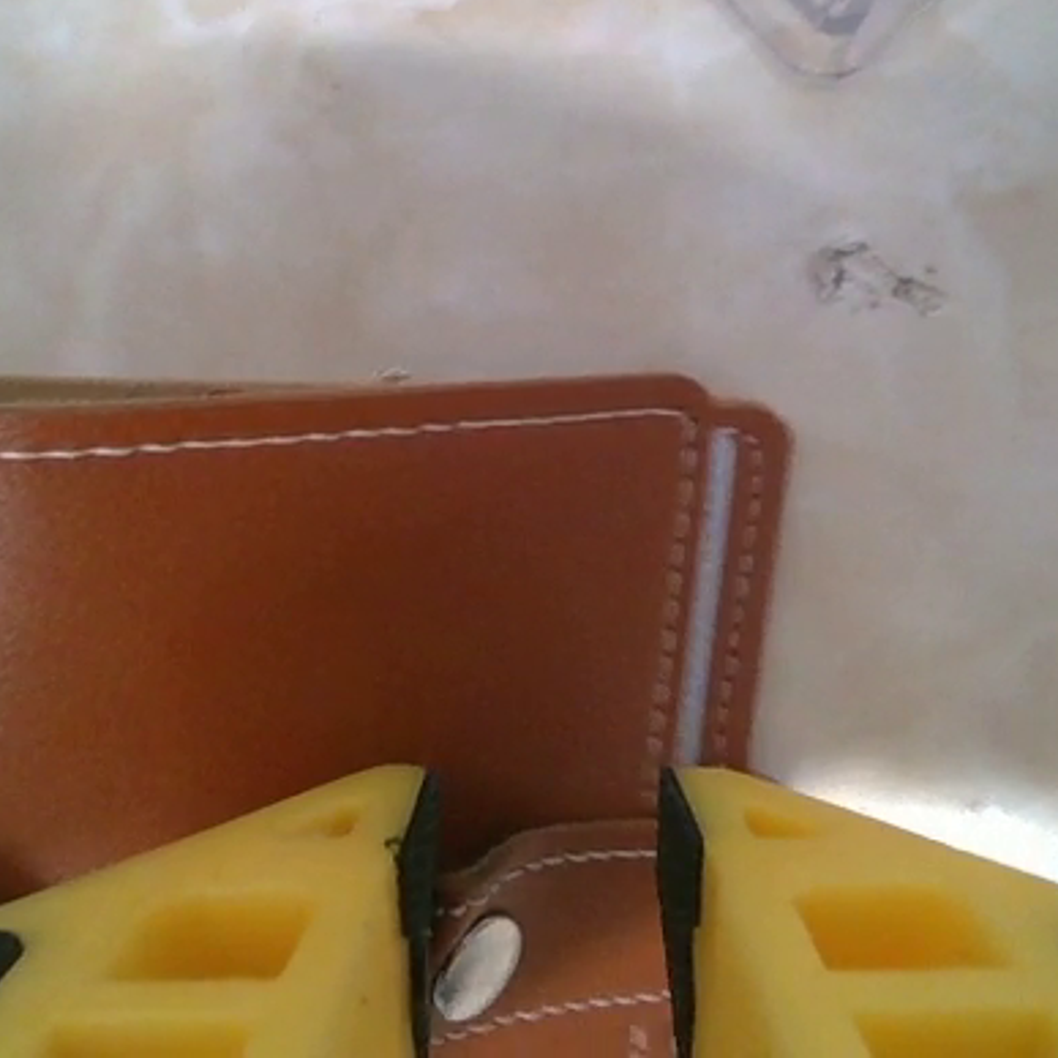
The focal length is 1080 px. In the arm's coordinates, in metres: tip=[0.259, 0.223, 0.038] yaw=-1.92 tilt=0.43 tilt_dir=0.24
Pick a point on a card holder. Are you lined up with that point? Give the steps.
Card holder: at (284, 595)
Spot straight below the gripper: (579, 786)
Offset right in the picture: about -0.020 m
Offset up in the picture: about 0.023 m
Picture right, in the arm's axes = (cos(yaw), sin(yaw)) = (cos(-1.92), sin(-1.92)) = (-0.342, -0.940)
Picture up, in the arm's axes = (-sin(yaw), cos(yaw)) = (0.940, -0.342)
Move = offset right * picture right + offset up * picture up = -0.020 * (-0.342, -0.940) + 0.023 * (0.940, -0.342) = (0.028, 0.011) m
New position = tip + move = (0.259, 0.223) + (0.028, 0.011) = (0.287, 0.234) m
Length of the move = sqrt(0.028^2 + 0.011^2) = 0.030 m
Lined up (within 0.02 m)? 0.030 >= 0.02, so no
